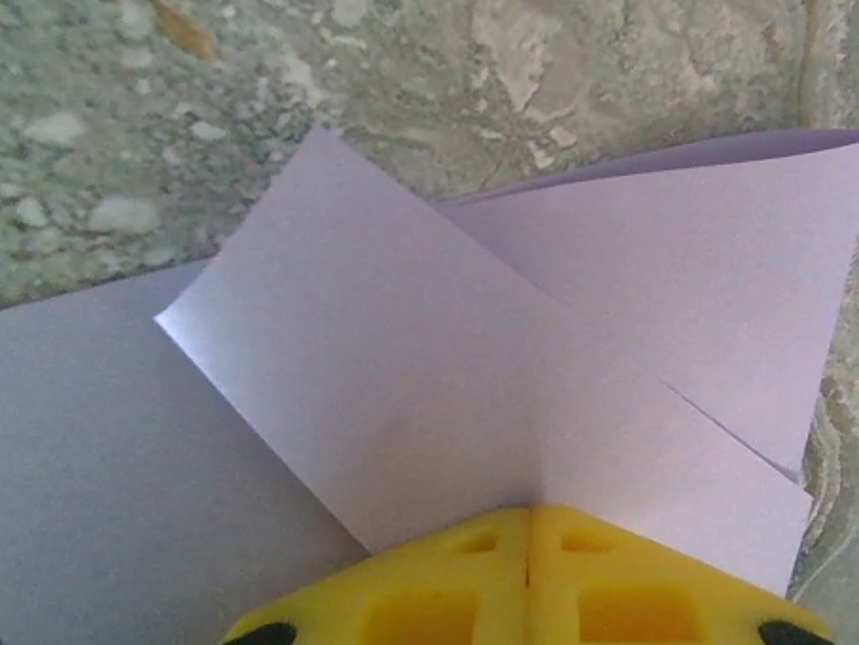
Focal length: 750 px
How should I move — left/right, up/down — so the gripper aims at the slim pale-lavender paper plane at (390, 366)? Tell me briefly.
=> Slide 1.3 cm left and 3.3 cm up.
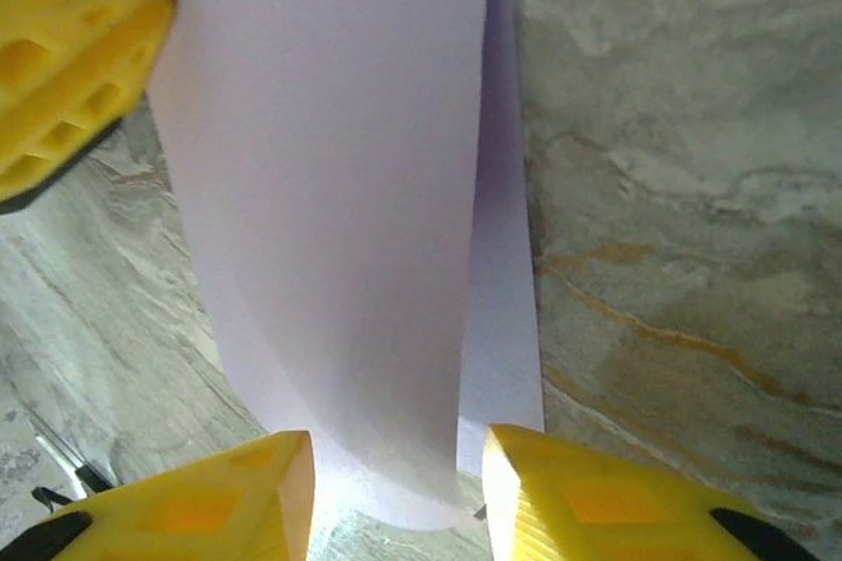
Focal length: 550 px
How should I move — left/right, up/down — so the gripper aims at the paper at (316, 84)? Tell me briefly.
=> Slide 1.4 cm left and 5.7 cm up.
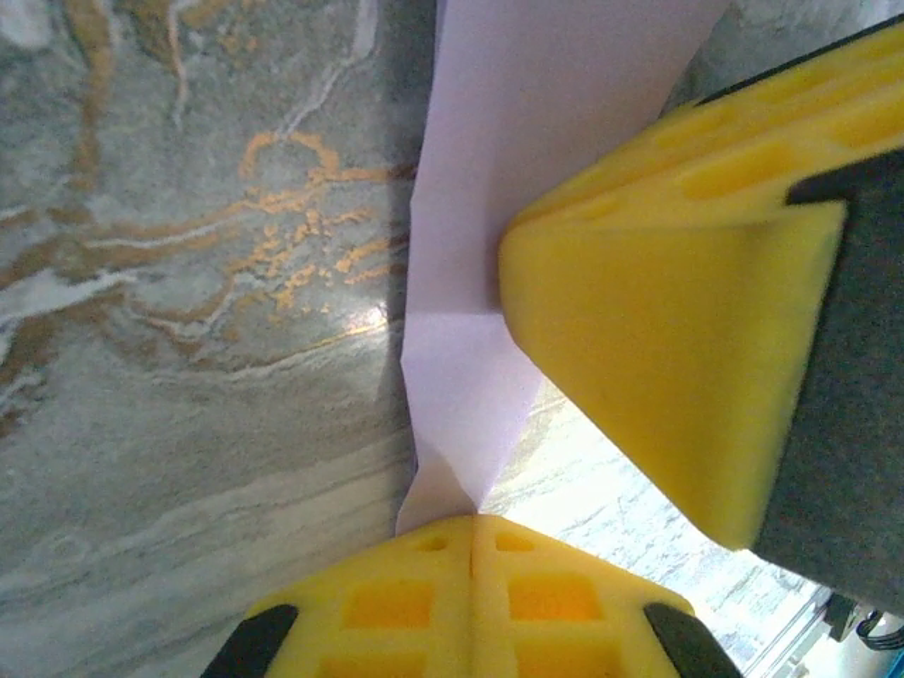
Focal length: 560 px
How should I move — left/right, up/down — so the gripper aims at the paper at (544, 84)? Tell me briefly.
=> Slide 0.9 cm right and 7.1 cm up.
